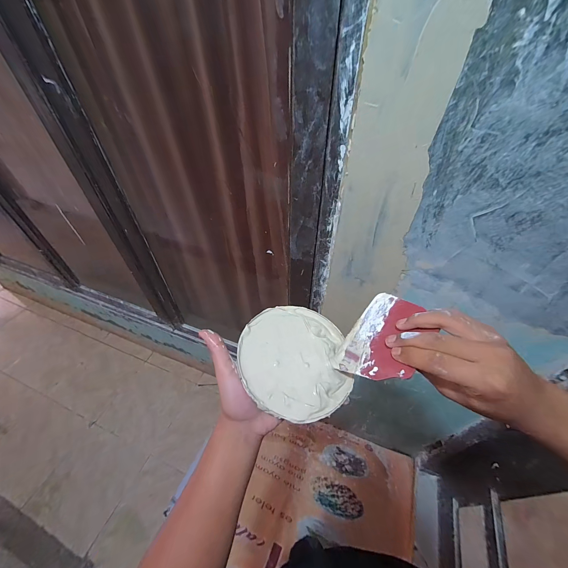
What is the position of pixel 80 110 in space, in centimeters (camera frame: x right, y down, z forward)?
(-51.6, -43.8, 64.7)

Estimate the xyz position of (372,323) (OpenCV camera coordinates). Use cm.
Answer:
(11.6, 5.2, 33.6)

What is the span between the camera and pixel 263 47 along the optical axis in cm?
58.3

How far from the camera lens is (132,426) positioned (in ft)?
4.476

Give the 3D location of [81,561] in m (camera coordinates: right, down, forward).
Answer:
(-0.781, 1.068, 0.984)

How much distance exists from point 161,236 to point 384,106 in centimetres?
99.0

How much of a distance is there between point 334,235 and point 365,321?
0.293 m

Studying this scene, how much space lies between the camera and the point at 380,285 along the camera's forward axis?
2.070ft

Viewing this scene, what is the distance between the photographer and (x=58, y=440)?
50.04 inches

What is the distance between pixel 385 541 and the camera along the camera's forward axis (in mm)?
1042

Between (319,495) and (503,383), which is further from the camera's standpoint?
(319,495)

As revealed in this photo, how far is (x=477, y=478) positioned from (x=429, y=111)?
1.124 meters

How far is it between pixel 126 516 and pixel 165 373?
62.5cm

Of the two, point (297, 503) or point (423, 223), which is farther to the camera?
point (297, 503)

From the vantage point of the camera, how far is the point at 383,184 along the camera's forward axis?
0.477 metres

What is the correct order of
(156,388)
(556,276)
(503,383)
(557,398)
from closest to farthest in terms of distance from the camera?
1. (503,383)
2. (557,398)
3. (556,276)
4. (156,388)

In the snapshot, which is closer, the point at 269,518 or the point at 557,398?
the point at 557,398

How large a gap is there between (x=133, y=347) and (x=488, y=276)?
74.09 inches

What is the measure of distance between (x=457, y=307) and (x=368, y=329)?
1.240ft

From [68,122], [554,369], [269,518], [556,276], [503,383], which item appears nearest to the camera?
[503,383]

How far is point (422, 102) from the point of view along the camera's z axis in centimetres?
37.7

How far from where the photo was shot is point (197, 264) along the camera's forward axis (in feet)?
4.136

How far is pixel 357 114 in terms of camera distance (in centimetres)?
41.8
